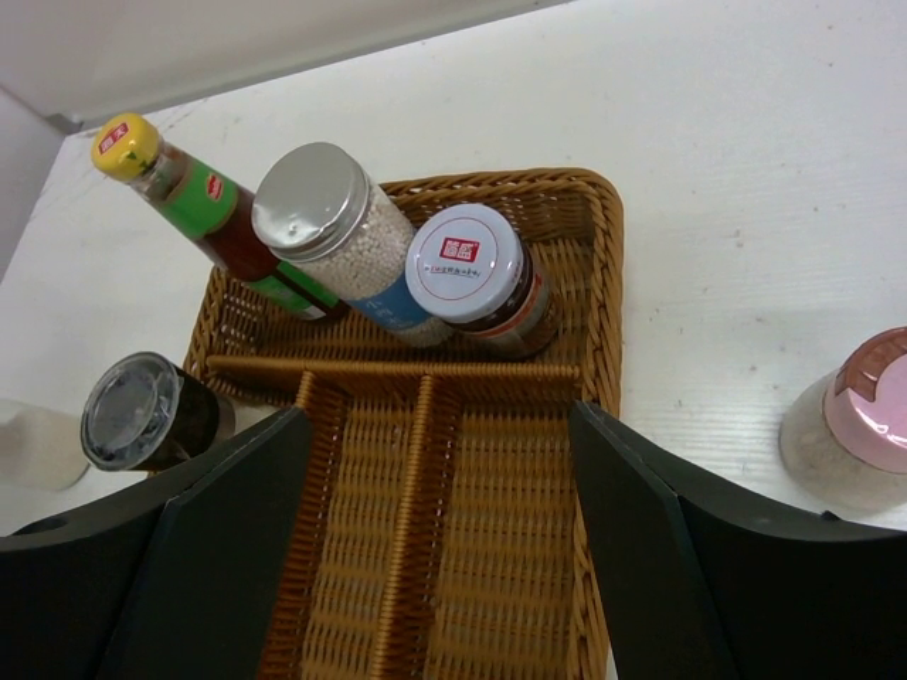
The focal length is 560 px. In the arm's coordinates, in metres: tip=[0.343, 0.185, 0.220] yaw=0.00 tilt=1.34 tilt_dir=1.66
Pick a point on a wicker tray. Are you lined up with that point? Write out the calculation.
Wicker tray: at (440, 563)
Spot straight below the gripper: (579, 517)
Error right in the image ≈ -0.082 m
Error up in the image ≈ -0.021 m
Image right, in the arm's axes = (cos(yaw), sin(yaw)) = (cos(0.00), sin(0.00)) = (1.000, 0.000)
Image up, in the arm's axes = (-sin(yaw), cos(yaw)) = (0.000, 1.000)
Move = error right × image right + error up × image up = -0.082 × (1.000, 0.000) + (-0.021) × (0.000, 1.000) = (-0.082, -0.021) m
New position = tip + move = (0.343, 0.185) + (-0.082, -0.021) = (0.261, 0.164) m
Distance to move = √((-0.082)² + (-0.021)²) = 0.085 m
Lined up (within 0.02 m)? 0.085 ≥ 0.02, so no
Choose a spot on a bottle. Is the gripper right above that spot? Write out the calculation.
Bottle: at (196, 199)
Spot straight below the gripper: (579, 517)
Error right in the image ≈ -0.156 m
Error up in the image ≈ 0.152 m
Image right, in the arm's axes = (cos(yaw), sin(yaw)) = (cos(0.00), sin(0.00)) = (1.000, 0.000)
Image up, in the arm's axes = (-sin(yaw), cos(yaw)) = (0.000, 1.000)
Move = error right × image right + error up × image up = -0.156 × (1.000, 0.000) + 0.152 × (0.000, 1.000) = (-0.156, 0.152) m
New position = tip + move = (0.343, 0.185) + (-0.156, 0.152) = (0.187, 0.337) m
Distance to move = √((-0.156)² + 0.152²) = 0.218 m
Lined up (within 0.02 m)? 0.218 ≥ 0.02, so no
